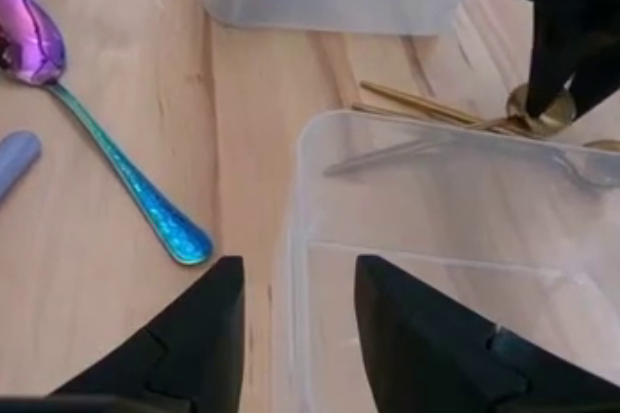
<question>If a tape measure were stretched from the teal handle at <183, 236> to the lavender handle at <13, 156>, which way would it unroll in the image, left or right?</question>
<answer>left</answer>
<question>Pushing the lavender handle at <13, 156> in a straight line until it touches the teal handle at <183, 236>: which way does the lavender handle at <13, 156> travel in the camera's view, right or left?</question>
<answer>right</answer>
